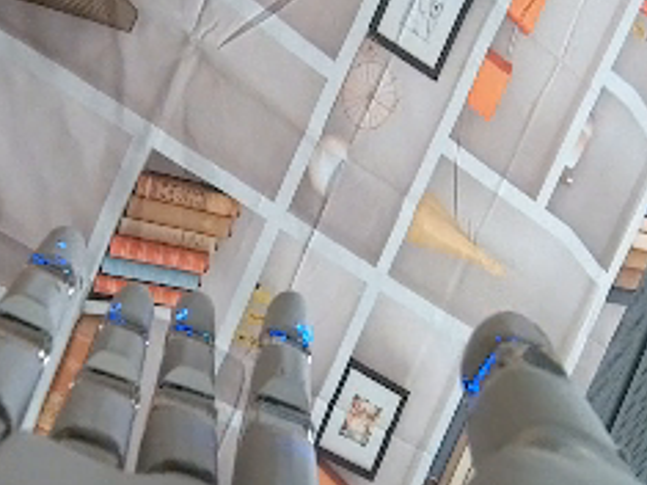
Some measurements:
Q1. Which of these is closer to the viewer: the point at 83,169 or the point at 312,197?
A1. the point at 83,169

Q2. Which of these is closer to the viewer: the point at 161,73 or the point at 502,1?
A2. the point at 161,73

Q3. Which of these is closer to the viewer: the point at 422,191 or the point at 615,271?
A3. the point at 422,191

